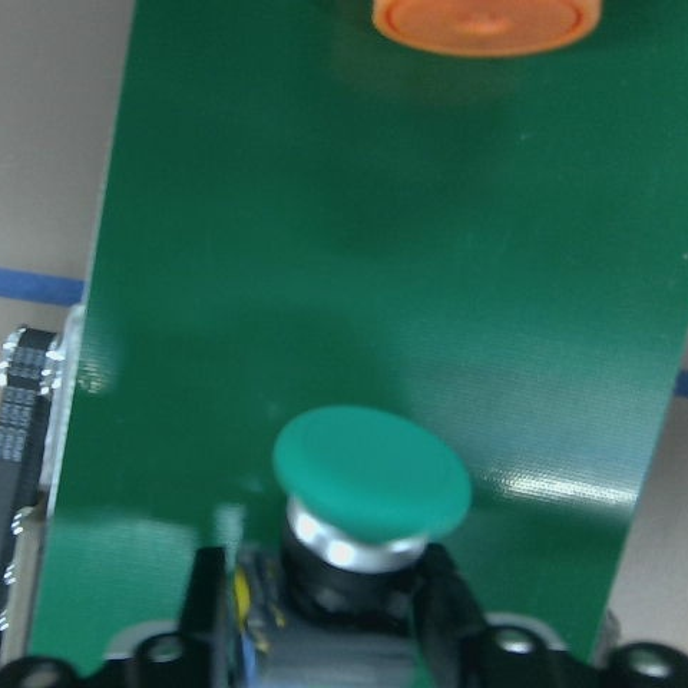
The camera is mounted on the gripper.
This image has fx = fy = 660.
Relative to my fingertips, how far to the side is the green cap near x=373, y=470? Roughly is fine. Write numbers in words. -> One centimetre right.
